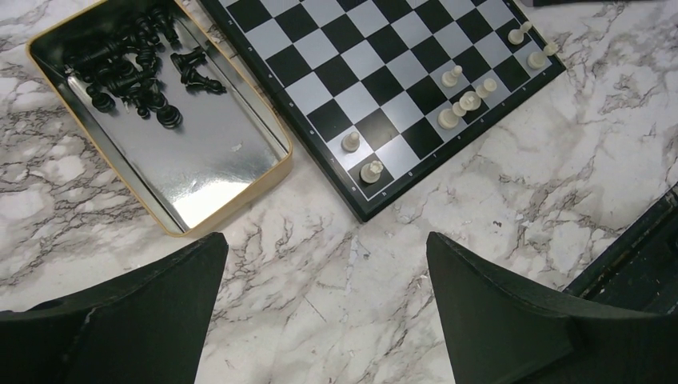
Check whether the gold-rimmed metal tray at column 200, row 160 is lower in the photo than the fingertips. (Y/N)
N.
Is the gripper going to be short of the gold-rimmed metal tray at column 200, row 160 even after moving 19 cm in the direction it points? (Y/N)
N.
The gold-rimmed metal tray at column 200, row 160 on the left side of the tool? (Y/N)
Y.
